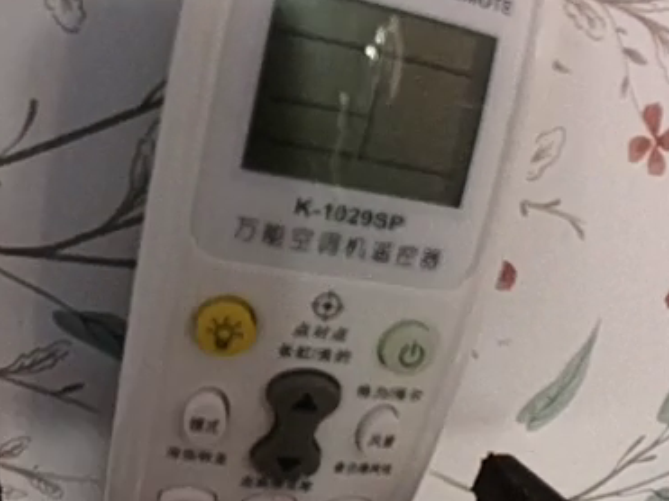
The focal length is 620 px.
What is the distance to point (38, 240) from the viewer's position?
0.293 ft

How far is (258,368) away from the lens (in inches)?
3.11

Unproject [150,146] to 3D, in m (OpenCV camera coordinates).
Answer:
(-0.028, -0.016, 0.089)

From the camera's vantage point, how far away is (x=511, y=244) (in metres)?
0.109

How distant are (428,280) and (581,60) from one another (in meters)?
0.054

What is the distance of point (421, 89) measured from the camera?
0.238 feet

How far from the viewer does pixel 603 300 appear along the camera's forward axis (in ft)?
0.392

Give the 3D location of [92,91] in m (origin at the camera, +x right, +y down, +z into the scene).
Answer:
(-0.036, -0.024, 0.084)

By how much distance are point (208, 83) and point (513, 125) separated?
3.9 cm

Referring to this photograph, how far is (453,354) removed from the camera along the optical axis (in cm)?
8.6

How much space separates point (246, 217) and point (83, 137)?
33 mm

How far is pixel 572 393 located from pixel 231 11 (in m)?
0.106

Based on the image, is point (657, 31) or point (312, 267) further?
point (657, 31)

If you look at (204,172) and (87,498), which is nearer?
(204,172)

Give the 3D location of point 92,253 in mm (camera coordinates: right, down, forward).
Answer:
(-38, 1, 92)

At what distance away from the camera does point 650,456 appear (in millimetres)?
142

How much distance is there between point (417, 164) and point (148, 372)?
0.043 metres

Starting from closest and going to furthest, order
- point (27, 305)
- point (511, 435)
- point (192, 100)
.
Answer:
point (192, 100) → point (27, 305) → point (511, 435)

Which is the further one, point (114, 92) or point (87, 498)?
point (87, 498)

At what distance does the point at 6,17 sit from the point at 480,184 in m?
0.072

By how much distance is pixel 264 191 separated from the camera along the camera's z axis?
0.235 feet

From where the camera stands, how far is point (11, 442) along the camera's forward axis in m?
0.100

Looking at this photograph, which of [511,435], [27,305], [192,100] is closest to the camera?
[192,100]
